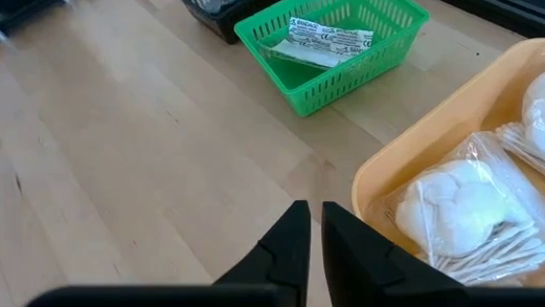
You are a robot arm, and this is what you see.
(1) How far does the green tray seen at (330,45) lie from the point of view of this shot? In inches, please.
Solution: ~13.7 in
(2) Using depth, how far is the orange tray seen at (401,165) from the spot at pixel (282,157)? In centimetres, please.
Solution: ~11.5 cm
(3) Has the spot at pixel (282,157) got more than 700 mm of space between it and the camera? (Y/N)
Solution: N
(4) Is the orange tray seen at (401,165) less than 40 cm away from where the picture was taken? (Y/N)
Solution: Y
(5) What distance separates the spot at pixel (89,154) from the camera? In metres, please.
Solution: ~0.367 m
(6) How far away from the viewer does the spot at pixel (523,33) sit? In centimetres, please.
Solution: ~33.9 cm
